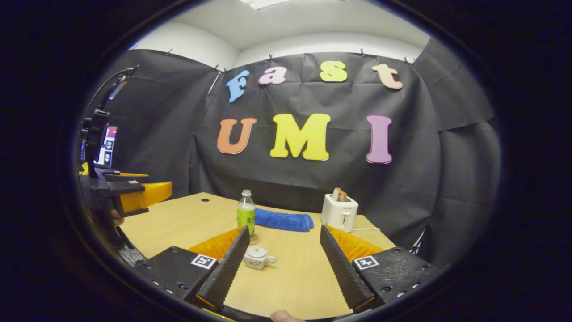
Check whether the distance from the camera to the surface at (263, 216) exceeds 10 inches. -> Yes.
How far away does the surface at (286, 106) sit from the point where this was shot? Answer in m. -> 0.886 meters.
